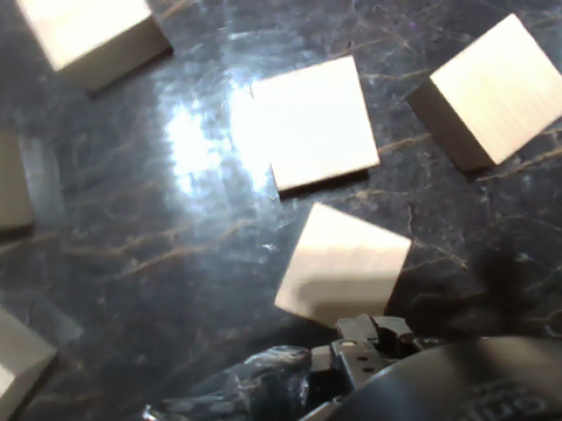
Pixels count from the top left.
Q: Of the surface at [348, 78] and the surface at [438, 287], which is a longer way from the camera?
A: surface at [438, 287]
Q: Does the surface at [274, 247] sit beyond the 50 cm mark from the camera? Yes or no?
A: no
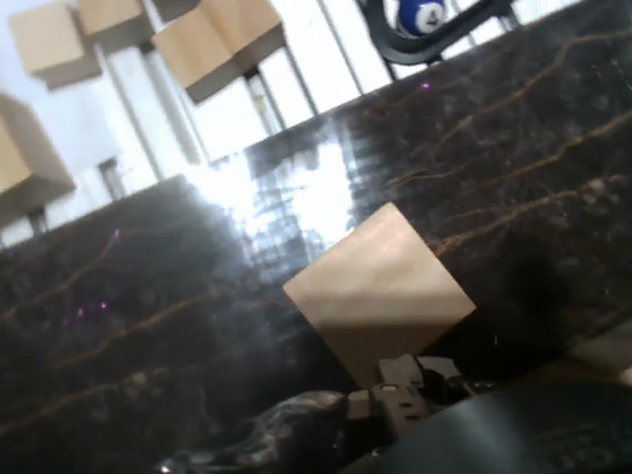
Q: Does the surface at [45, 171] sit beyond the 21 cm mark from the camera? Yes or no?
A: yes
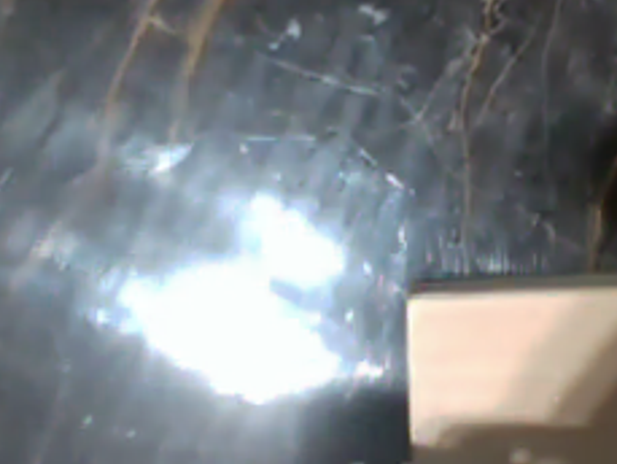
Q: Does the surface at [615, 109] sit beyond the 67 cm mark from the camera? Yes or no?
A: no
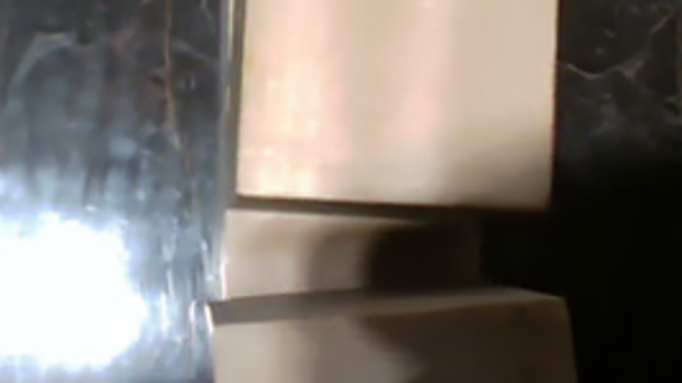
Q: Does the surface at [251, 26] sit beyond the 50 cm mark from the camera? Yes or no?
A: no
